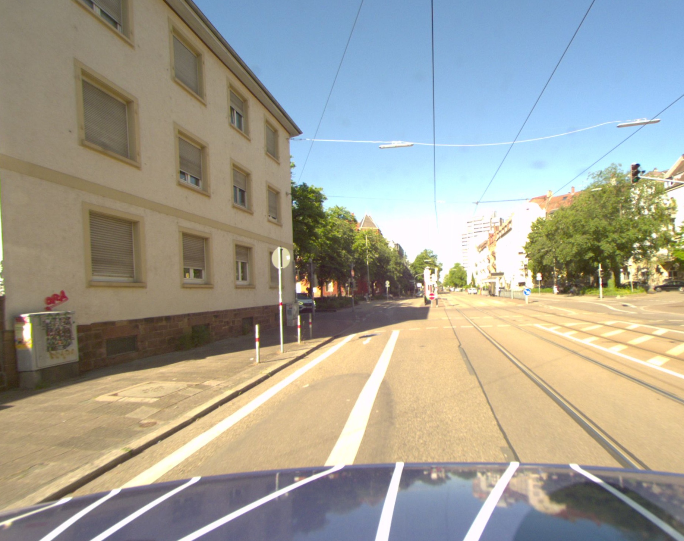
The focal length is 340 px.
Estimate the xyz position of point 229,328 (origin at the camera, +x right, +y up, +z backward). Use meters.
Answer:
(-3.80, -2.09, -12.77)

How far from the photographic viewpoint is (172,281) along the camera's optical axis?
10559mm

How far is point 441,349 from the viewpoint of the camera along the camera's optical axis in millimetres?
9594

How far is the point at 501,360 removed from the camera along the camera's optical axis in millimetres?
7219

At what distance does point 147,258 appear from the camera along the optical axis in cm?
979

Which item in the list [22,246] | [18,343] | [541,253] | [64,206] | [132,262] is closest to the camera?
[18,343]

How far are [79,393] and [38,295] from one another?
6.64ft

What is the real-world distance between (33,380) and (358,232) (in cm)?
5443

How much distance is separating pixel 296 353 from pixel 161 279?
4.11m

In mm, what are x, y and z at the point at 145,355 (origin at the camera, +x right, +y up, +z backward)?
(-4761, -2163, -9416)

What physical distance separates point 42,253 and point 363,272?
50.8m

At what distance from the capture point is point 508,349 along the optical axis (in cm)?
877

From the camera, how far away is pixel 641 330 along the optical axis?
1002 cm

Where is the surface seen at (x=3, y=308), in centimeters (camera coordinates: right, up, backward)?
(-566, -71, -693)

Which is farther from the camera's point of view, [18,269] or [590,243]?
[590,243]

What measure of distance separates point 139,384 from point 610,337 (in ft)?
41.4

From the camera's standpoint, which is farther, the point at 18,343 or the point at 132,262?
the point at 132,262

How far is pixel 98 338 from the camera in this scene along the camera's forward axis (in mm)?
8337

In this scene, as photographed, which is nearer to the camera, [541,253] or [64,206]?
[64,206]

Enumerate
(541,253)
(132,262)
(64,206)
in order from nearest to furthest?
(64,206)
(132,262)
(541,253)

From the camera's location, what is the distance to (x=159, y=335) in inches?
389

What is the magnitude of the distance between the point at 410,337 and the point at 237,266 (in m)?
7.19

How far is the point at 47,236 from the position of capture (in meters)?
7.65
